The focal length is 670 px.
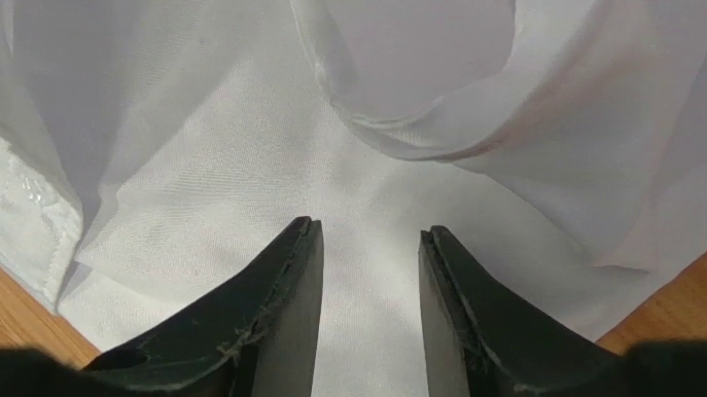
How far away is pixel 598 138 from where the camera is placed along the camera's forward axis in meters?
0.129

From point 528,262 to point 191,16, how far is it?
0.106 meters

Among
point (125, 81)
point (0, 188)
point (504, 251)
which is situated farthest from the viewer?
point (0, 188)

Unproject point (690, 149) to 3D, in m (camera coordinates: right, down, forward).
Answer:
(0.071, -0.010, 0.138)

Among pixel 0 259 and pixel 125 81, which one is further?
pixel 0 259

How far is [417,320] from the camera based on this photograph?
182mm

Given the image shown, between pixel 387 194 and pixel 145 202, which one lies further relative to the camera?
pixel 145 202

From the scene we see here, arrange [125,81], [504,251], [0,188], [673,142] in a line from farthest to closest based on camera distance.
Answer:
1. [0,188]
2. [125,81]
3. [504,251]
4. [673,142]

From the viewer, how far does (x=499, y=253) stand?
165 millimetres

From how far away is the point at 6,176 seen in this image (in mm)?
216

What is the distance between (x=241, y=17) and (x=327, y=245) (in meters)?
0.064

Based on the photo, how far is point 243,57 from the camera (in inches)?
6.68

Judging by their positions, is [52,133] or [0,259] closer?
[52,133]

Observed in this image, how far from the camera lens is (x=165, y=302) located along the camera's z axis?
8.41 inches

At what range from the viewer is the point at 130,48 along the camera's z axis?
183 mm

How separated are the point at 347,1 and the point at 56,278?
5.53 inches

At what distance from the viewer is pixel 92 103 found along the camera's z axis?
195mm

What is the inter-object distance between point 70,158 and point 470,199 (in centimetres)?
12.3

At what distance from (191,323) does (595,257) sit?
9.7 cm

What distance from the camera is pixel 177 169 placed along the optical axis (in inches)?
7.47

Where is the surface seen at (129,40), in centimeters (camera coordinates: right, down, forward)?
(-6.2, -4.4, 18.2)

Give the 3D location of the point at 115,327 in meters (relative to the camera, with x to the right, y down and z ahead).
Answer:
(-0.080, 0.043, 0.228)
